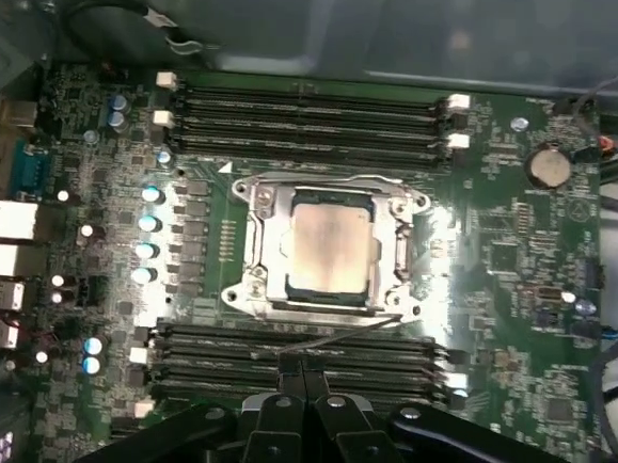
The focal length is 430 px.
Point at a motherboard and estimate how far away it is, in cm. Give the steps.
Location: (249, 217)
Endpoints: (48, 262), (598, 262)
Span in pixels = 598 - 48 = 550 px
Real span ≈ 28.5 cm
Depth = focal length · real span / span in pixels = 430 · 28.5 / 550 = 22.3 cm
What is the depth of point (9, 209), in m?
0.190
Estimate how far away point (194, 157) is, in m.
0.223
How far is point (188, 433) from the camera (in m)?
0.098
